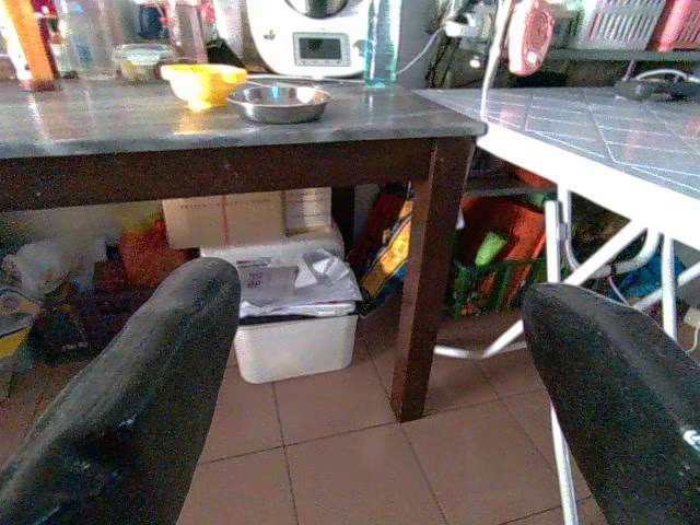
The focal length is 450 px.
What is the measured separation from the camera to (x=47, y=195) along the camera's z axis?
0.578 meters

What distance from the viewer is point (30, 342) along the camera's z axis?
1.163 metres

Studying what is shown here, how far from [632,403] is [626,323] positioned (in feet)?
0.050

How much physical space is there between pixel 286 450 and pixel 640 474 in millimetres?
1043

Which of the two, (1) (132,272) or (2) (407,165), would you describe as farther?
(1) (132,272)

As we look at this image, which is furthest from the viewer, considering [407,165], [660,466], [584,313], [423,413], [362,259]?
[362,259]

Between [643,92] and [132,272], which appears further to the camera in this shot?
[132,272]

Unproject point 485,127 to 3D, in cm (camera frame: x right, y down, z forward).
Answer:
(20.9, -20.6, 69.1)

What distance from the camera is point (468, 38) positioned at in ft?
3.552

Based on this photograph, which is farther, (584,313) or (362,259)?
(362,259)

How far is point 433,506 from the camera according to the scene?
0.908 metres

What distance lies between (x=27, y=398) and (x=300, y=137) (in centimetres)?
103.3

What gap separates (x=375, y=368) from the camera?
1233mm

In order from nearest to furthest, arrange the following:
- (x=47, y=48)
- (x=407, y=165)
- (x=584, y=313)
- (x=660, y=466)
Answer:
(x=660, y=466) → (x=584, y=313) → (x=407, y=165) → (x=47, y=48)

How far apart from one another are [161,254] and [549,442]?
3.570 feet

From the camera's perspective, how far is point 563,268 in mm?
929

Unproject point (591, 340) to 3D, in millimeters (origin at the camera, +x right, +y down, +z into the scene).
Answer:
(42, 14, 77)

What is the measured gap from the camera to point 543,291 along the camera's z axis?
0.096 metres

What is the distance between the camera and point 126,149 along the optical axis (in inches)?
22.27

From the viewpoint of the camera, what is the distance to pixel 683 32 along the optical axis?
43.74 inches

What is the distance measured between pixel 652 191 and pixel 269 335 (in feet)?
2.771

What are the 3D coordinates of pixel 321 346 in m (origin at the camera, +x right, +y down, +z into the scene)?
(-0.080, 0.226, 1.143)

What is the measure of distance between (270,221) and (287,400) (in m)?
0.473
